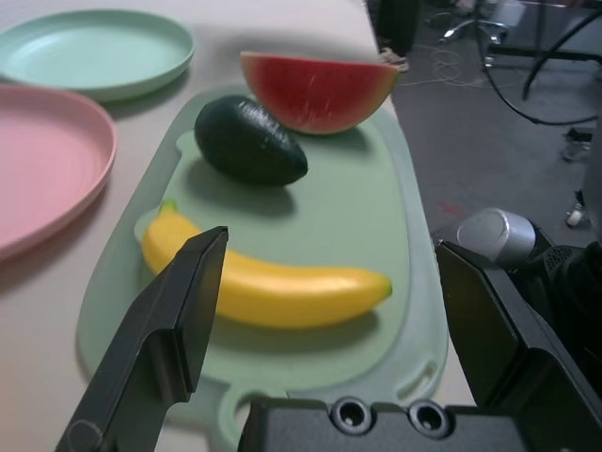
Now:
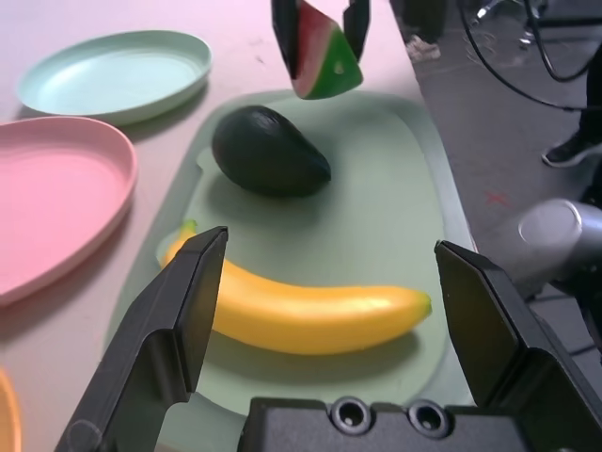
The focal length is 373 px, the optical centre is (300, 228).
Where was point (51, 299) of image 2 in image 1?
[23, 267]
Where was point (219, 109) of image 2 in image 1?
[199, 96]
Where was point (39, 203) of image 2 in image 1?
[11, 172]
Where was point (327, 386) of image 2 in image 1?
[296, 356]
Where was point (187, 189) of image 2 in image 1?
[166, 171]
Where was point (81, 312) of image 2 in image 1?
[55, 281]
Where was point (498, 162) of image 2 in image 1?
[454, 175]
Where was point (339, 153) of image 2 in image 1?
[314, 148]
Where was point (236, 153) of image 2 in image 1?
[220, 139]
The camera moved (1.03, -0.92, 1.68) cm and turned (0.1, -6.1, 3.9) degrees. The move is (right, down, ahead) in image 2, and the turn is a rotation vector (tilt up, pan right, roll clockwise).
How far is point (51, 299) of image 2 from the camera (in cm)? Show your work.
In image 1: (23, 267)
Lens distortion: small
Corrected for the turn = (23, 267) rotated by (-0.1, 6.1, -3.9) degrees = (83, 281)
Parallax in x = 83 - 51 = 32 px
Pixels from centre = 83 - 300 = -217 px
Depth = (focal length * move right - pixels from centre * move ahead) / parallax = (373 * 1.03 - (-217) * 1.68) / 32 = (384.19 - (-364.56)) / 32 = 748.75 / 32 = 23.4 cm
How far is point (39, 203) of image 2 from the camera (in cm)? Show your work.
In image 1: (11, 172)
Lens distortion: small
Corrected for the turn = (11, 172) rotated by (-0.1, 6.1, -3.9) degrees = (67, 194)
Parallax in x = 67 - 39 = 28 px
Pixels from centre = 67 - 300 = -233 px
Depth = (focal length * move right - pixels from centre * move ahead) / parallax = (373 * 1.03 - (-233) * 1.68) / 28 = (384.19 - (-391.44)) / 28 = 775.63 / 28 = 27.7 cm
